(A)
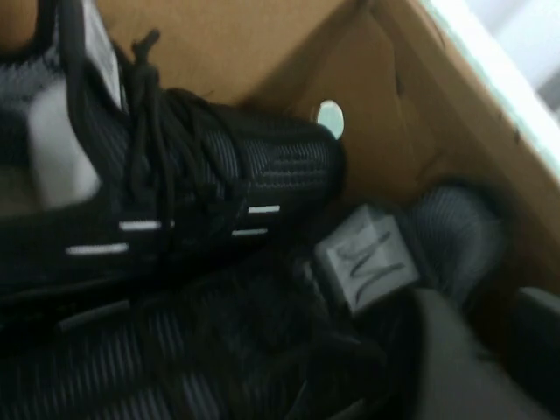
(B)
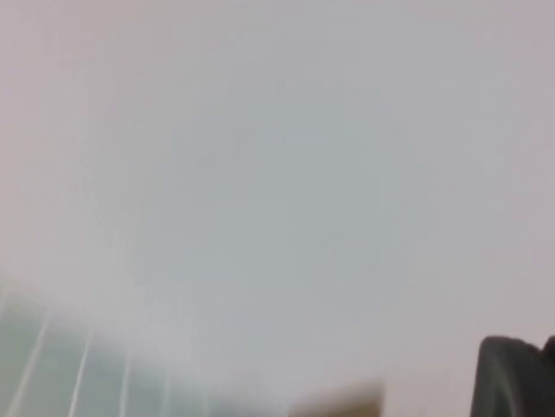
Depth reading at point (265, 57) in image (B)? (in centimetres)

57.8 cm

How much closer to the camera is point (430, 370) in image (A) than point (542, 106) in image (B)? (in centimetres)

54.7 cm

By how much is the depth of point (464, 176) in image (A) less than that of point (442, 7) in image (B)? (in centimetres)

33.3 cm

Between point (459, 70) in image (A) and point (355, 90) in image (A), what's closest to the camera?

Point (459, 70) in image (A)

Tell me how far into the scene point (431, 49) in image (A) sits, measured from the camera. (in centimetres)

24.8 cm

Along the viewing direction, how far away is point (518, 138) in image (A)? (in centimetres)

22.6 cm

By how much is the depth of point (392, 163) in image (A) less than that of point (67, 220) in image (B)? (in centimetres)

32.7 cm

